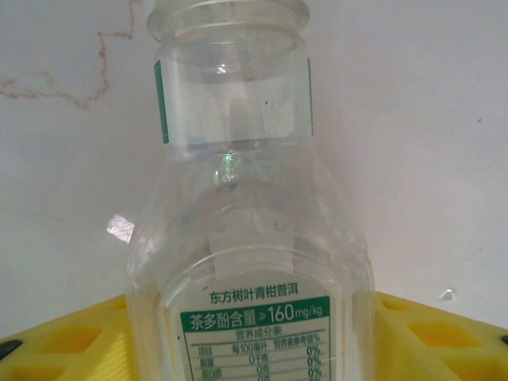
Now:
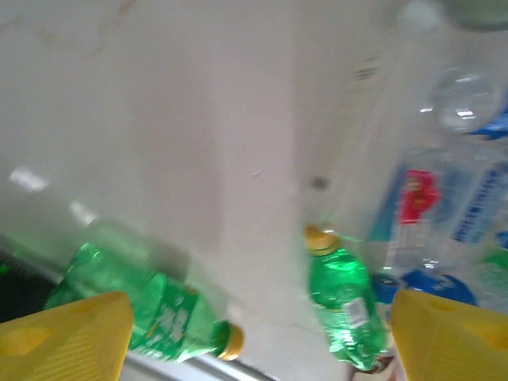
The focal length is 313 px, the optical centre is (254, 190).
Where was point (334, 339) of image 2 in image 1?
out of view
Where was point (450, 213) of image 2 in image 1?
out of view
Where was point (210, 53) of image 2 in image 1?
[331, 55]
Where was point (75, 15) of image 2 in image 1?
[46, 31]
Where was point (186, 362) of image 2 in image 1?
out of view
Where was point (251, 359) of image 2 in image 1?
out of view
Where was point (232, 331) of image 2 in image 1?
out of view
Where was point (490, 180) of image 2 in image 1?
out of view
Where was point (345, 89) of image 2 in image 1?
out of view
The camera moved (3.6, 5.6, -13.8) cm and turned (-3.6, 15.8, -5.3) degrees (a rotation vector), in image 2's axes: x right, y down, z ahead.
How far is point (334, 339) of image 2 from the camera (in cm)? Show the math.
Same point in image 1: out of view, so can't triangulate
Depth ≈ 30.6 cm
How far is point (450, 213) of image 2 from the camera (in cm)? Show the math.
Same point in image 1: out of view, so can't triangulate
Depth ≈ 30.6 cm
